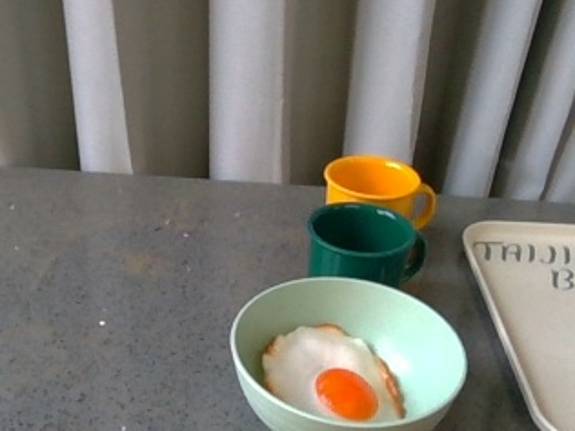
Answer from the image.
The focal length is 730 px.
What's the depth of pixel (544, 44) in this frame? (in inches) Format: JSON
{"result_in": 25.8}

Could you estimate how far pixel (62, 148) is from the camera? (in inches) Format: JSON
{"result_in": 28.6}

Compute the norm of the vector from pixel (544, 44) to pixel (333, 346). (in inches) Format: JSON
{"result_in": 14.3}

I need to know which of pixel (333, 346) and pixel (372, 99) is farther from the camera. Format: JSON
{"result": "pixel (372, 99)"}

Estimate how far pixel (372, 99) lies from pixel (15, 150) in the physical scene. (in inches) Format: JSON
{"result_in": 13.7}

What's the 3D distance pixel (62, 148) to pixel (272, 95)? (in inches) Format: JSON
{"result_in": 9.0}

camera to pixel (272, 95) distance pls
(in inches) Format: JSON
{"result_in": 25.6}

